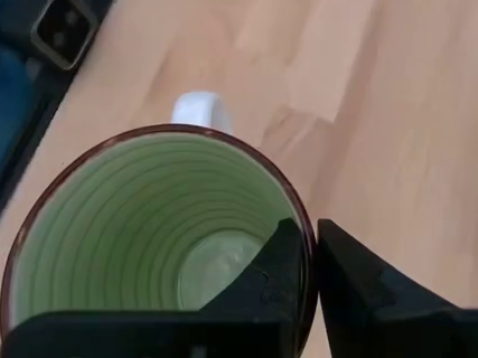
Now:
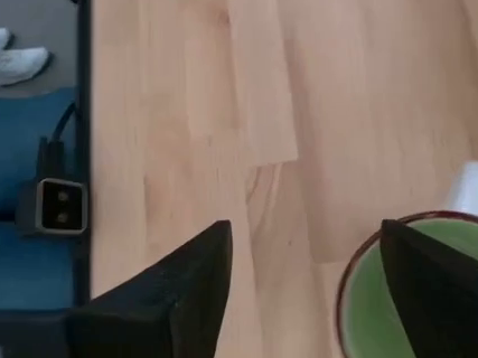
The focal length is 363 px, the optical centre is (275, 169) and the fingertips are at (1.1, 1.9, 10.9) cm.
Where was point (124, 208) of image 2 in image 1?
[129, 70]
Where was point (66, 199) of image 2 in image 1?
[72, 23]
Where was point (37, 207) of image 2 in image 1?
[39, 9]
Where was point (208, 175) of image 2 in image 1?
[238, 87]
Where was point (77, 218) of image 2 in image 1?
[73, 50]
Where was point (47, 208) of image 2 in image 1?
[49, 18]
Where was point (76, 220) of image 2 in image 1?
[71, 52]
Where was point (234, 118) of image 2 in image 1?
[290, 55]
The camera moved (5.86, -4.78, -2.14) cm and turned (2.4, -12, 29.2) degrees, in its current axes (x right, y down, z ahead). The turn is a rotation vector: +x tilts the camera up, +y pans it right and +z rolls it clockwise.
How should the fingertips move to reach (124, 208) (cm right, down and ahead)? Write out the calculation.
Match in image 1: (129, 70)
Lens distortion: small
Without the rotation = (129, 70) rotated by (-2.4, 12, -29.2) degrees = (186, 151)
Parallax in x = 186 - 124 = 62 px
Pixels from centre = 186 - 275 = -89 px
Depth = (focal length · move right - pixels from centre · move ahead) / parallax = (363 · 5.86 - (-89) · (-2.14)) / 62 = (2127.18 - 190.46) / 62 = 1936.72 / 62 = 31.2 cm
Right of the camera = (x - centre x) · depth / focal length = (124 - 275) · 31.2 / 363 = -13.0 cm
Down from the camera = (y - centre y) · depth / focal length = (208 - 169) · 31.2 / 363 = 3.4 cm
From the fingertips = (right, down, depth) - fingertips = (-13.0, 3.4, 31.2) - (1.1, 1.9, 10.9) = (-14.1, 1.5, 20.3) cm
Between the fingers? no
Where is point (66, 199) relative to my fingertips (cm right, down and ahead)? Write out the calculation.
Match in image 1: (72, 23)
Lens distortion: small
Without the rotation = (72, 23) rotated by (-2.4, 12, -29.2) degrees = (126, 140)
Parallax in x = 126 - 66 = 60 px
Pixels from centre = 126 - 275 = -149 px
Depth = (focal length · move right - pixels from centre · move ahead) / parallax = (363 · 5.86 - (-149) · (-2.14)) / 60 = (2127.18 - 318.86) / 60 = 1808.32 / 60 = 30.1 cm
Right of the camera = (x - centre x) · depth / focal length = (66 - 275) · 30.1 / 363 = -17.3 cm
Down from the camera = (y - centre y) · depth / focal length = (199 - 169) · 30.1 / 363 = 2.5 cm
From the fingertips = (right, down, depth) - fingertips = (-17.3, 2.5, 30.1) - (1.1, 1.9, 10.9) = (-18.4, 0.6, 19.2) cm
Between the fingers? no
